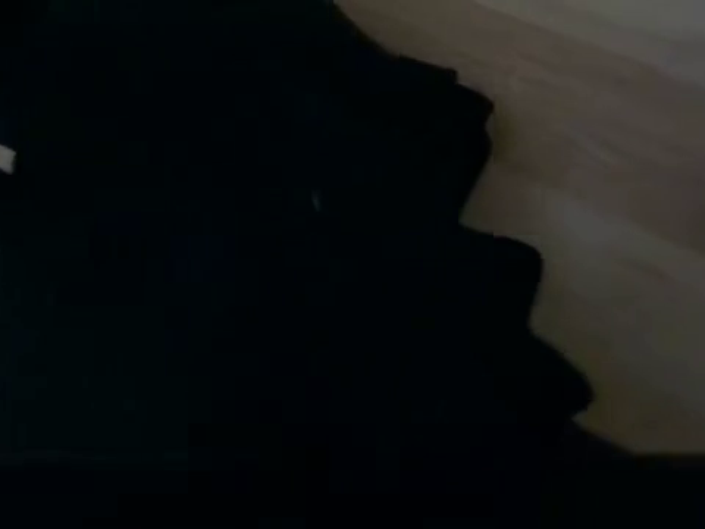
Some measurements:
Ranking the black cloth near [226, 221] and point [642, 174] by depth, the farther comes out as the black cloth near [226, 221].
The camera is separated from point [43, 388] by 0.152 metres.
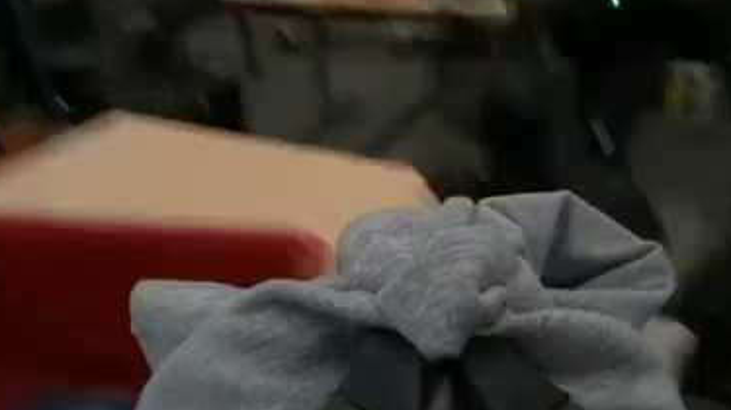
Ranking the light grey garment near [429, 325] and point [147, 198] by depth, the farther comes out as point [147, 198].
The camera is separated from point [380, 133] by 3.279 metres.
